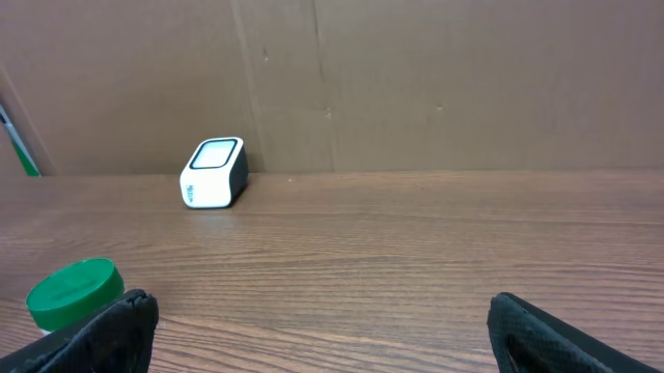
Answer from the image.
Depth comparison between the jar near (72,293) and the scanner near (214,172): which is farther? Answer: The farther one is the scanner.
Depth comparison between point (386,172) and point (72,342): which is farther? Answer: The farther one is point (386,172).
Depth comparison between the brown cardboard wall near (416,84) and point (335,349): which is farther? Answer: The farther one is the brown cardboard wall near (416,84).
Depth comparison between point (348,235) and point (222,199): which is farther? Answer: The farther one is point (222,199).
